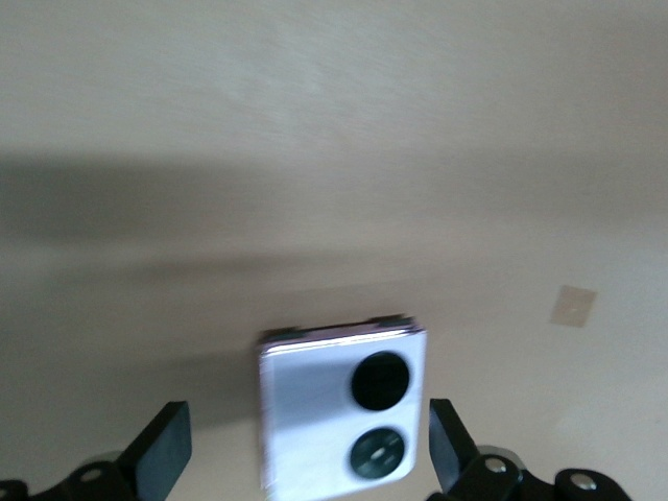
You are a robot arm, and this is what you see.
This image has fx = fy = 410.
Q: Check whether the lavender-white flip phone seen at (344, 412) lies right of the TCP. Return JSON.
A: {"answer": true}
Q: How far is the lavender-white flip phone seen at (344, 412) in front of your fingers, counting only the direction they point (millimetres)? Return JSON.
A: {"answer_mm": 24}
